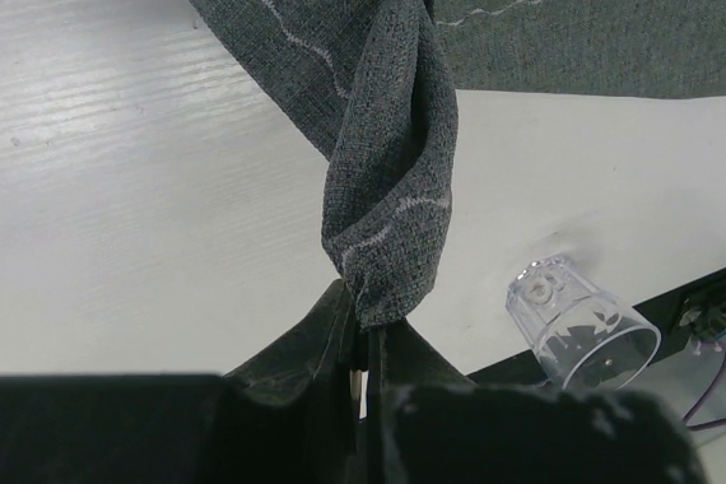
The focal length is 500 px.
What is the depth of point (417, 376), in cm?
7.8
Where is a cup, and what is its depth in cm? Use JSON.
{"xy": [590, 340], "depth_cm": 34.2}
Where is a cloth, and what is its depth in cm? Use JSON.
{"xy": [353, 19], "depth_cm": 15.1}
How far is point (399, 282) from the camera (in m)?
0.11
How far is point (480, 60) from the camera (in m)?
0.26
